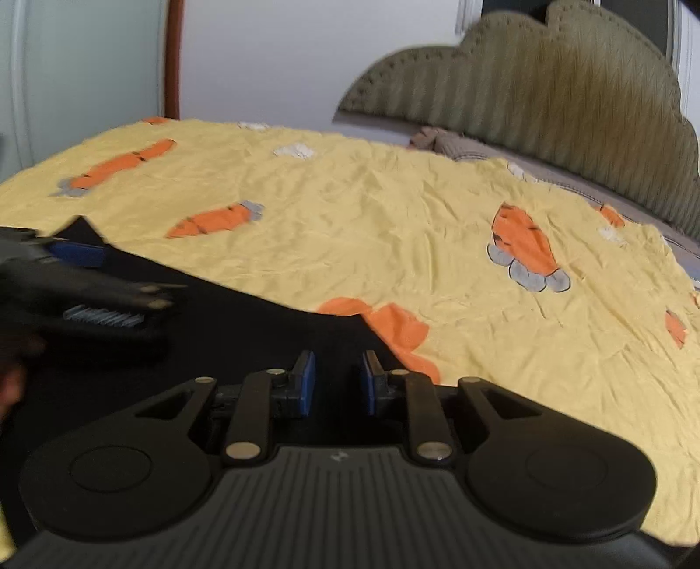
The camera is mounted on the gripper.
[request] Camera distance of pixel (430, 13)? Reply in plain English.
[reply] 784 millimeters.
[request] Would pixel (312, 23) be more than 1900 millimeters from the camera in this shot?
[reply] Nope
[request] Pick the farther one: pixel (213, 61) or pixel (558, 481). Reply in plain English.
[reply] The farther one is pixel (213, 61).
[request] How far does pixel (474, 345) lie from the point of view of this shot? Reply in plain English.
[reply] It's roughly 215 millimeters from the lens.
